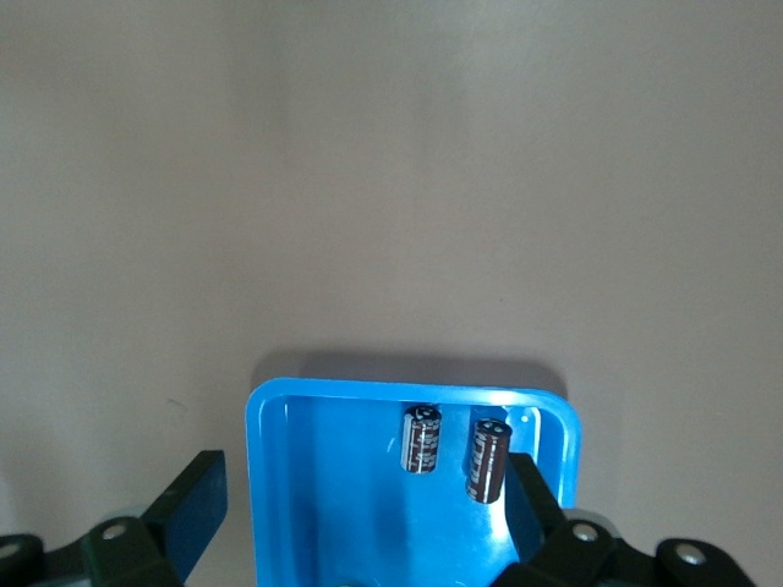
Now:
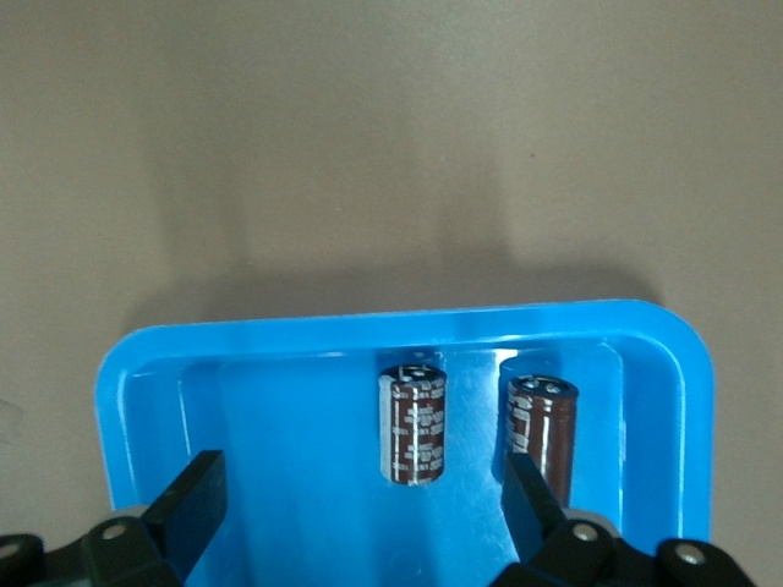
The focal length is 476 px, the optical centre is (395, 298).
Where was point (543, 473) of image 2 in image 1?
[489, 473]
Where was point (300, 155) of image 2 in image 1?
[368, 287]
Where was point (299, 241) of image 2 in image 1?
[363, 333]
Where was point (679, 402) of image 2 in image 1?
[562, 443]
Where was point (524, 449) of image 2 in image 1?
[479, 460]
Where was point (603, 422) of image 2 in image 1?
[527, 447]
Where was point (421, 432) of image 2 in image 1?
[425, 446]
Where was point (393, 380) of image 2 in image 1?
[412, 418]
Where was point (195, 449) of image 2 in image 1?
[291, 443]
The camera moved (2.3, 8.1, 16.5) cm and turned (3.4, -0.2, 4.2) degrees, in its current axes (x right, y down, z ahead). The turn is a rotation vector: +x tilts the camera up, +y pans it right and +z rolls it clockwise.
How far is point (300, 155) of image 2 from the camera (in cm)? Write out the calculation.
In image 1: (368, 287)
Lens distortion: small
Without the rotation = (368, 287) rotated by (-3.4, 0.2, -4.2) degrees = (370, 317)
Parallax in y = 317 - 155 = 162 px
Pixels from centre = 317 - 298 = 19 px
Depth = (focal length * move down - pixels from centre * move ahead) / parallax = (476 * 8.1 - 19 * 16.5) / 162 = (3855.6 - 313.5) / 162 = 3542.1 / 162 = 21.9 cm
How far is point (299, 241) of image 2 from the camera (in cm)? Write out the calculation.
In image 1: (363, 333)
Lens distortion: small
Without the rotation = (363, 333) rotated by (-3.4, 0.2, -4.2) degrees = (368, 364)
Parallax in y = 364 - 241 = 123 px
Pixels from centre = 364 - 298 = 66 px
Depth = (focal length * move down - pixels from centre * move ahead) / parallax = (476 * 8.1 - 66 * 16.5) / 123 = (3855.6 - 1089) / 123 = 2766.6 / 123 = 22.5 cm
